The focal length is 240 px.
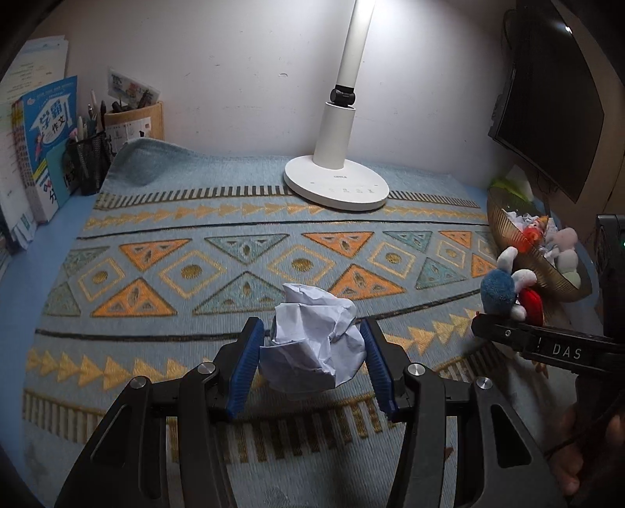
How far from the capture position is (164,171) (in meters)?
0.290

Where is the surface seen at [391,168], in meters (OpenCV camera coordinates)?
(0.166, -0.186, 0.440)

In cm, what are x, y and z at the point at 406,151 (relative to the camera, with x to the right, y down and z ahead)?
(19.7, -22.2, 42.7)

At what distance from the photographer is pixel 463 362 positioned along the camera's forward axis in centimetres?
16.1

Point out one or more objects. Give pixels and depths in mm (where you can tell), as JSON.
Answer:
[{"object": "basket", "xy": [519, 242]}, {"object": "mat", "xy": [164, 218], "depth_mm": 233}]

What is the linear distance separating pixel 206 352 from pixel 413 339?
0.512ft

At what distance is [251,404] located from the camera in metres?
0.123

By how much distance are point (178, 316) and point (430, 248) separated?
27.5 centimetres

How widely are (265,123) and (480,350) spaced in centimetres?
41.8

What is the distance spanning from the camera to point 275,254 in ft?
0.722

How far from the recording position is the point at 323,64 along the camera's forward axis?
28.5 cm

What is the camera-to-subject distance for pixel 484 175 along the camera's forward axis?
19.93 inches

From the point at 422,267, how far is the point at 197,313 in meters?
0.222

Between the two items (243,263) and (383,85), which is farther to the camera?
(383,85)

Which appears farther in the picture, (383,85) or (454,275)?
(383,85)

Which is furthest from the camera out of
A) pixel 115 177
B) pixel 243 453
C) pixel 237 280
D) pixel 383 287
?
pixel 115 177

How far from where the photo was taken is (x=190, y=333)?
14.9 centimetres

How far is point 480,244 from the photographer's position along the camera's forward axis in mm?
307
